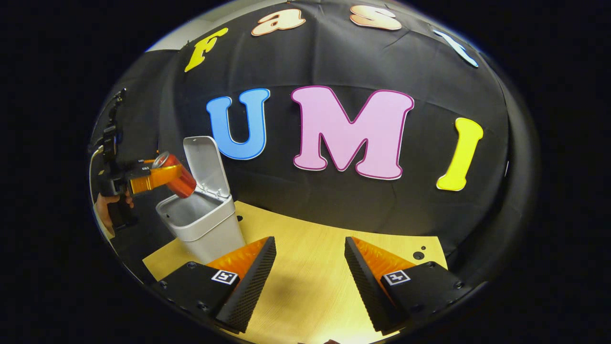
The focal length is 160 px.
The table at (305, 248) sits 20.7 inches from the camera.
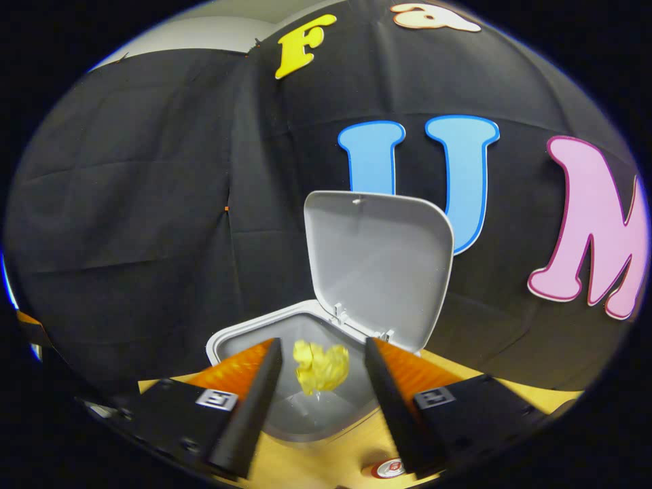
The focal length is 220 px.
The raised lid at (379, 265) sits 8.8 inches from the camera.
